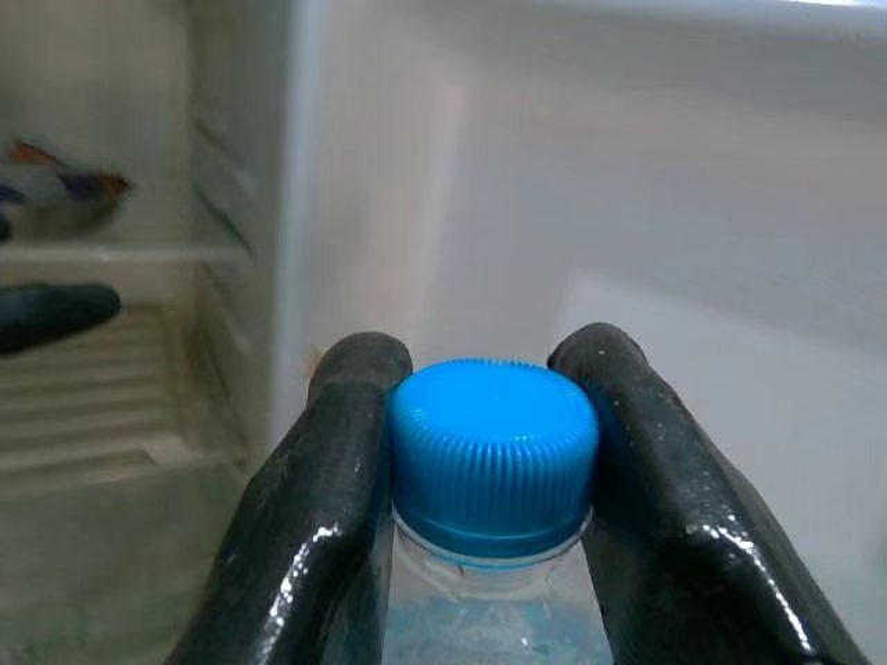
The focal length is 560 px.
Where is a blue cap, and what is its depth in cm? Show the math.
Position in the image: (494, 437)
Edges: (392, 458), (592, 458)
Apparent size = 592 - 392 = 200 px
True size: about 2.5 cm
Depth = focal length * true size / apparent size = 560 * 2.5 / 200 = 7.0 cm
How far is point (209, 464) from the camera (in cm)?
46.7
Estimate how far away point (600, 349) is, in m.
0.082
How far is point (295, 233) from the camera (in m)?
0.271
